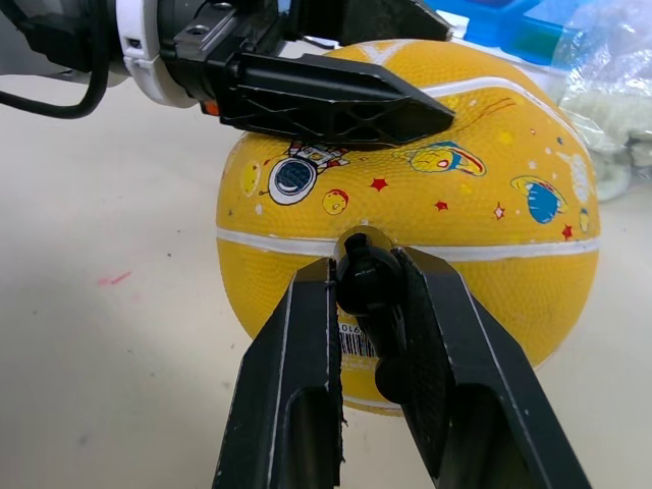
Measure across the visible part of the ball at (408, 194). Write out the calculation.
Actual span ~ 13.7 cm
Edges: (222, 176), (597, 214)
Span in the image = sqrt((597 - 222)**2 + (214 - 176)**2) = 377 px
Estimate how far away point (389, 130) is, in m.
0.133
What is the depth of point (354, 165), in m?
0.134
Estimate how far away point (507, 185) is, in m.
0.123
